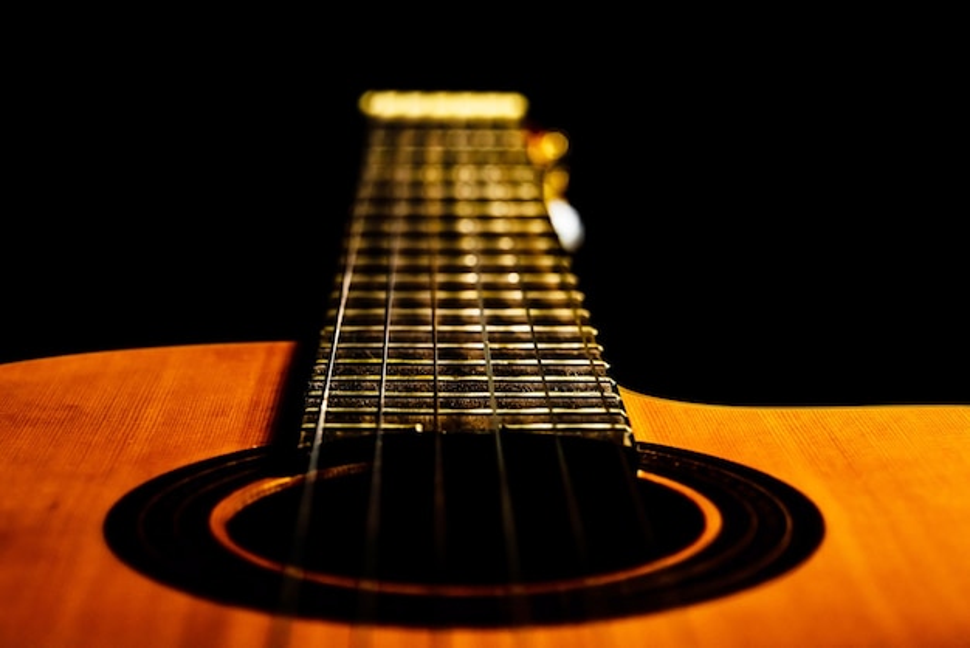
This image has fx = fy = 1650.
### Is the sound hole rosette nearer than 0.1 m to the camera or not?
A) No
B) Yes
A) No

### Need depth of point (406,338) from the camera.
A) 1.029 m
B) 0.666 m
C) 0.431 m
C) 0.431 m

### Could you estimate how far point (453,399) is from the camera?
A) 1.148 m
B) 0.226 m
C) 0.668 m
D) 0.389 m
D) 0.389 m

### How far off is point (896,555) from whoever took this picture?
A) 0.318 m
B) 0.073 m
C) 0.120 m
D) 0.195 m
A) 0.318 m

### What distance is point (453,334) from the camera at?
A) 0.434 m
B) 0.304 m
A) 0.434 m

